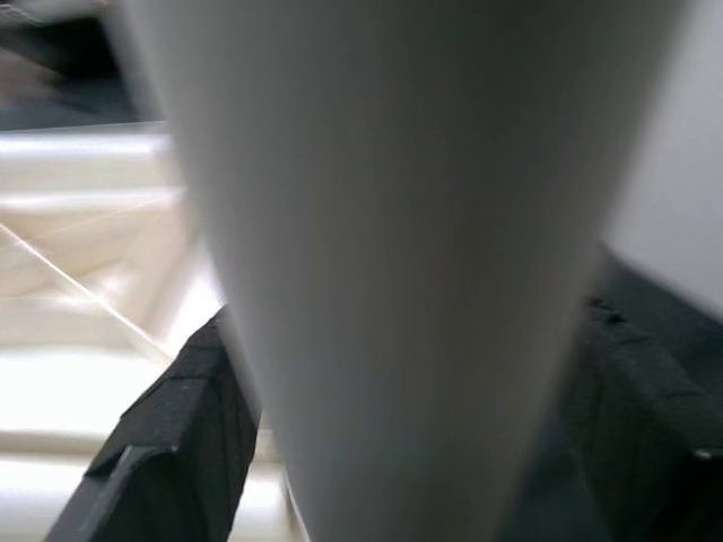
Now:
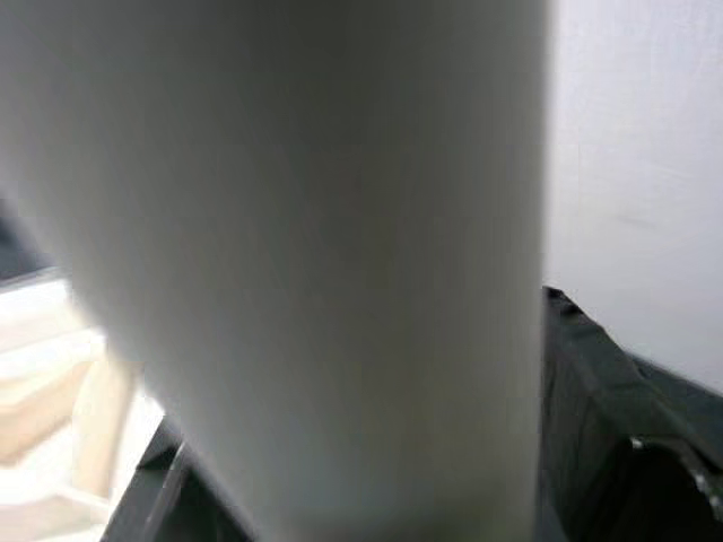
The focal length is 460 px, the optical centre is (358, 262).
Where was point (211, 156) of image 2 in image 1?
out of view
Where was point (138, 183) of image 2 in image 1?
out of view
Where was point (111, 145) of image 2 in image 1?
out of view
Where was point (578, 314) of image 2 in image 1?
on the gripper
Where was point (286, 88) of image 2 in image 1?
out of view
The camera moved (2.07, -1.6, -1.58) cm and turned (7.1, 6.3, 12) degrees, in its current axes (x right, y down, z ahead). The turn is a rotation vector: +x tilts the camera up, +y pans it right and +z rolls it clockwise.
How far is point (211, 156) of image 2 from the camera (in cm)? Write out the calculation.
Match in image 1: out of view, so can't triangulate
Depth by eye ≈ 4.4 cm
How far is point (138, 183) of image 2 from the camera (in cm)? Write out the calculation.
Match in image 1: out of view, so can't triangulate
Depth by eye ≈ 4.5 cm
